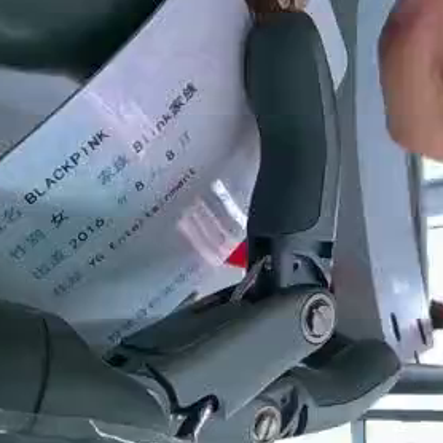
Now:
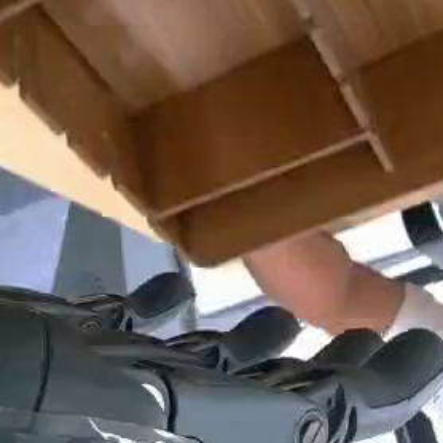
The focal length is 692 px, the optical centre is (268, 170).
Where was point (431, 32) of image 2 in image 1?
out of view
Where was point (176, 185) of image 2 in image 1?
out of view
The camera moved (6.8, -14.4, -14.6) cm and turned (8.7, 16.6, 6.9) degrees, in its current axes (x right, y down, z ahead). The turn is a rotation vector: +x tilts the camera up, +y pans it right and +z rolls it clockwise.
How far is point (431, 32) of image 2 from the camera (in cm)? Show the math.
Match in image 1: out of view, so can't triangulate
Depth by eye ≈ 30.0 cm
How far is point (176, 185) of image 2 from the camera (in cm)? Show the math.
Match in image 1: out of view, so can't triangulate
Depth by eye ≈ 29.4 cm
